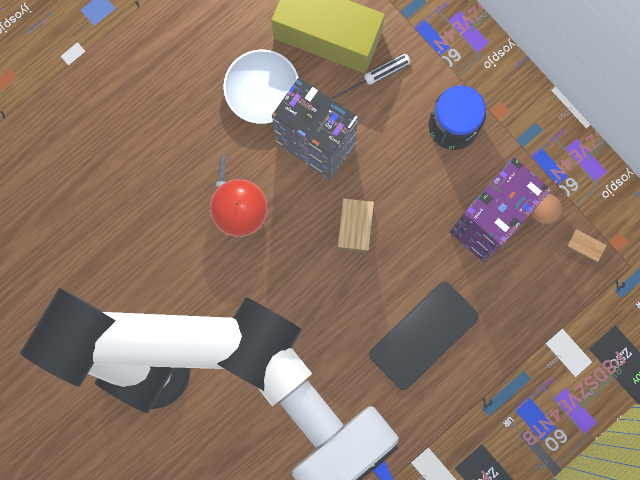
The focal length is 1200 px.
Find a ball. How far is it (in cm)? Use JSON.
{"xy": [548, 210], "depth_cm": 165.3}
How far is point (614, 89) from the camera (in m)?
2.201
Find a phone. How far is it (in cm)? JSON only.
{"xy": [423, 335], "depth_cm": 166.4}
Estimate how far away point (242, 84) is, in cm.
171.6
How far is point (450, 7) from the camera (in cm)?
247.0
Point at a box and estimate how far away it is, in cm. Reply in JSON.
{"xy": [330, 29], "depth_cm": 164.2}
